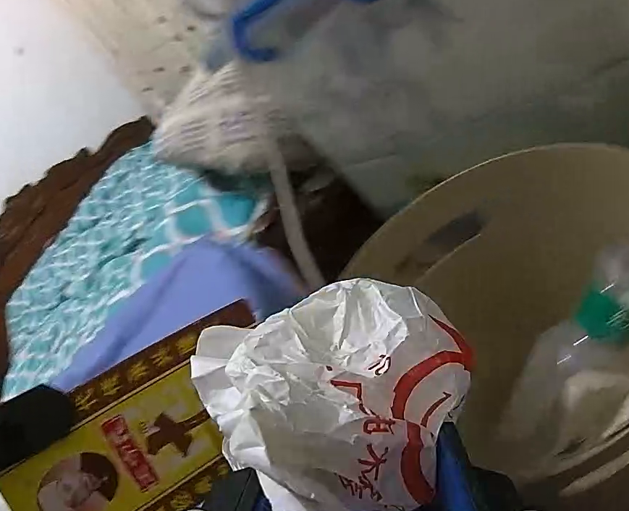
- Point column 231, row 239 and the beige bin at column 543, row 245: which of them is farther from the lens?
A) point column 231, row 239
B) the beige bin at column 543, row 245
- A)
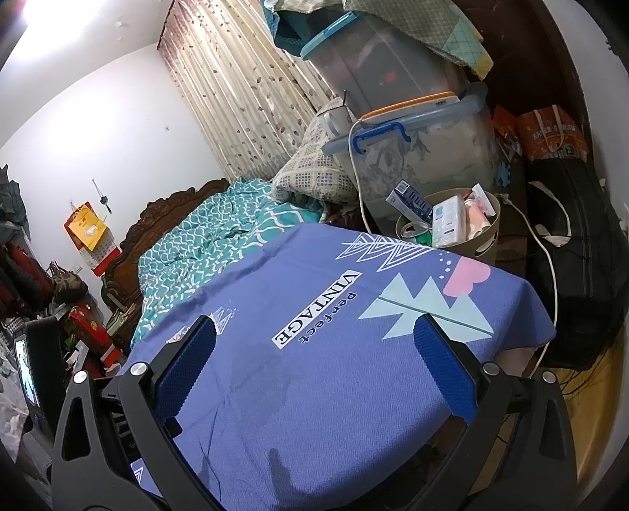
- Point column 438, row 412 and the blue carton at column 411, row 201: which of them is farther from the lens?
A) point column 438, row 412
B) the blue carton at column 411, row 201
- B)
